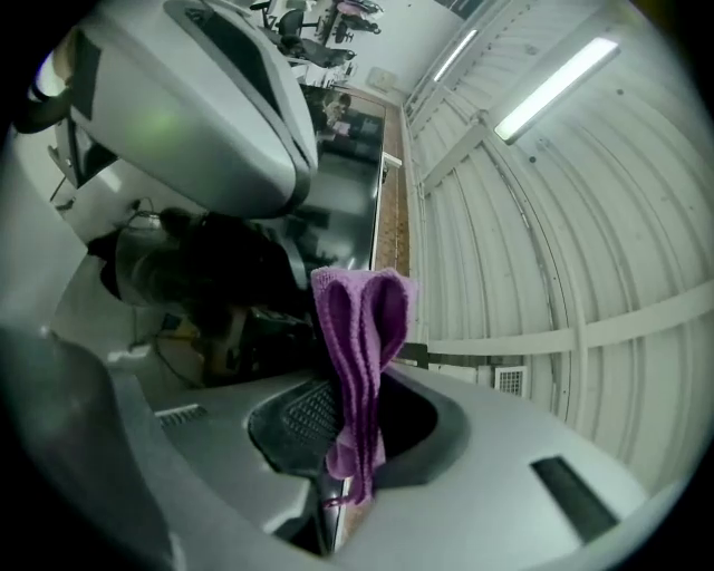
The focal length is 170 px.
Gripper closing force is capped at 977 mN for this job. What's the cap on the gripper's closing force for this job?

The gripper's closing force is capped at 977 mN.

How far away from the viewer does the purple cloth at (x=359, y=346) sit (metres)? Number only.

0.08

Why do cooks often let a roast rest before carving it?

Resting helps the meat hold on to its juices when it is cut.

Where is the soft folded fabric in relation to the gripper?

Between the gripper's jaws

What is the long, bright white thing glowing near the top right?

It is a tube-style light fixture that is switched on.

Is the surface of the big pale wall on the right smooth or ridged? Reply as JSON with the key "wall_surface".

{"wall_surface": "ridged"}

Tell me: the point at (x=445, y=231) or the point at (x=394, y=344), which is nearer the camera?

point at (x=394, y=344)

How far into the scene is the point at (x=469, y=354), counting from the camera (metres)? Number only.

0.91

